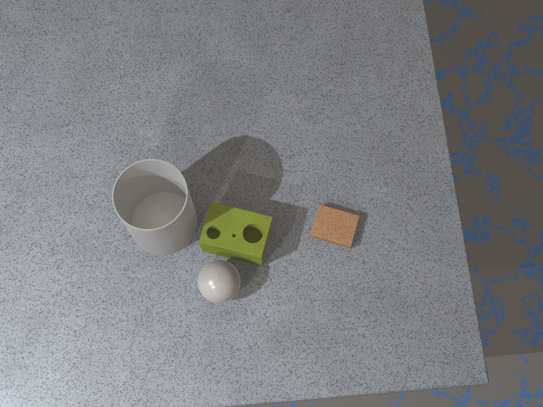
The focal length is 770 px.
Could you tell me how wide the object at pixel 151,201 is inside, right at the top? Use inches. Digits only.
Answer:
3.6
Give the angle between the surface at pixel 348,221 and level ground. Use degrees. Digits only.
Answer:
0
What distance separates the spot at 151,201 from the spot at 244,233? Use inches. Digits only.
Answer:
5.8
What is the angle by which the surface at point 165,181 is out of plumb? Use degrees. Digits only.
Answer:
0
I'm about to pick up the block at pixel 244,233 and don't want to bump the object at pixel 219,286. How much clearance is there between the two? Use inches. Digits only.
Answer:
0.5
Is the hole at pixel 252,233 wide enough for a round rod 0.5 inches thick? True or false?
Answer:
True
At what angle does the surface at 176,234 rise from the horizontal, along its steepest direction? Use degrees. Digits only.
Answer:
90
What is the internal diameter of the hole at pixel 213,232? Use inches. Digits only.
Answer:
0.7
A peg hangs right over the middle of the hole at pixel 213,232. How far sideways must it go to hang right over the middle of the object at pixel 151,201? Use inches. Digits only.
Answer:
3.1
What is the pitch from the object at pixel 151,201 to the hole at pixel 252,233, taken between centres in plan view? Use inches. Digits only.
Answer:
5.1
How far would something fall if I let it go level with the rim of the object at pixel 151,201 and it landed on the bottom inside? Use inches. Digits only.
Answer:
4.7
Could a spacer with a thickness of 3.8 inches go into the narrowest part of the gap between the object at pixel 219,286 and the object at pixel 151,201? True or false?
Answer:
False
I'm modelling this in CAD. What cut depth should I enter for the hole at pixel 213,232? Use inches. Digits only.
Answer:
1.0
